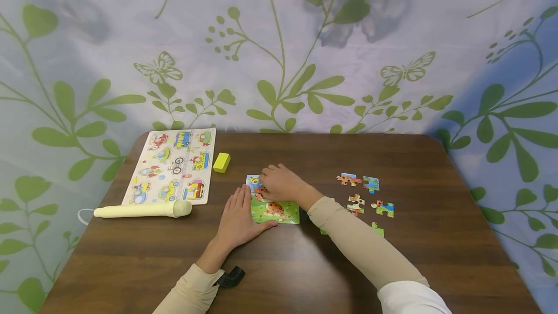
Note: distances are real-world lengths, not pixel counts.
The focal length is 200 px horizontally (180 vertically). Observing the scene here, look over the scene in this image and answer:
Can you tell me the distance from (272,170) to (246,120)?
242 mm

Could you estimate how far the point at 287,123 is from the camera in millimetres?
655

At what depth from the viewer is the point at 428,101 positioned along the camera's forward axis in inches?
22.72

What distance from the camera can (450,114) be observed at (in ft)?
2.050

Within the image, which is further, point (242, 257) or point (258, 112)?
point (258, 112)

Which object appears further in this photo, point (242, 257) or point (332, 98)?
point (332, 98)

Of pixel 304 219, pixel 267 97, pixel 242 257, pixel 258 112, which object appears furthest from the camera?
pixel 258 112

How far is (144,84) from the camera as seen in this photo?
566 millimetres

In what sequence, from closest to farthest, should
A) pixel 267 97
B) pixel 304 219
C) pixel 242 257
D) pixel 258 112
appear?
1. pixel 242 257
2. pixel 304 219
3. pixel 267 97
4. pixel 258 112

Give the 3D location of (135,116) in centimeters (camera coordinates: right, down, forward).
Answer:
(-43.7, -14.3, 64.0)

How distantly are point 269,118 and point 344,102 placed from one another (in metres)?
0.230

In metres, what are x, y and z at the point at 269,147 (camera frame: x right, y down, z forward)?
(-0.018, -0.038, 0.679)

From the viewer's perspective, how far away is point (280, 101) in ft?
1.897

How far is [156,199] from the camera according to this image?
0.554 metres

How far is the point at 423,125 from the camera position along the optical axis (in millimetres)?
667

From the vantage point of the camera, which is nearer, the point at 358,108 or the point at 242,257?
the point at 242,257

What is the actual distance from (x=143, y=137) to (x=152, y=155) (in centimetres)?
10.0

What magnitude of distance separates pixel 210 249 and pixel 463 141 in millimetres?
775

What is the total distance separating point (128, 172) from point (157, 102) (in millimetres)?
249

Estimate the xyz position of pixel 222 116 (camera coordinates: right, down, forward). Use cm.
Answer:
(-17.4, -14.9, 67.3)

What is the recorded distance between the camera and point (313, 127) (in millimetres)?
682

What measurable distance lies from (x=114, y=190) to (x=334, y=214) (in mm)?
593

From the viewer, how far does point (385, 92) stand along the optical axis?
55.7 cm
